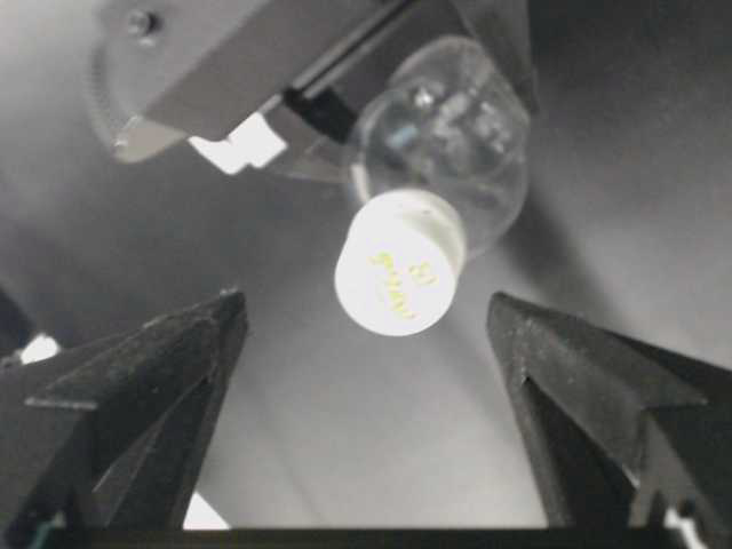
Question: Tell me how far into the scene the bottle cap at pixel (x=402, y=279) sits, measured from the camera.
(1) 39.2 cm (2) 19.1 cm (3) 9.3 cm
Answer: 2

Question: What's the distance from my viewpoint to the surface at (x=535, y=289)?
(1) 7.1 cm (2) 12.7 cm (3) 40.2 cm (4) 22.6 cm
Answer: 3

Question: Which is closer to the camera if you compare the surface at (x=428, y=420) and the surface at (x=540, y=122)?
(1) the surface at (x=540, y=122) (2) the surface at (x=428, y=420)
Answer: 1

Question: How far is the bottle cap at pixel (x=402, y=279) from the surface at (x=540, y=122)?
(1) 29.9 cm (2) 44.1 cm (3) 13.7 cm (4) 20.2 cm
Answer: 4

Question: What is the distance between the camera and the surface at (x=337, y=382)?
(1) 81.6 cm (2) 46.6 cm
Answer: 2

Question: I want to know how far the surface at (x=525, y=166) is from the camera.
(1) 26.6 cm (2) 49.0 cm
Answer: 1

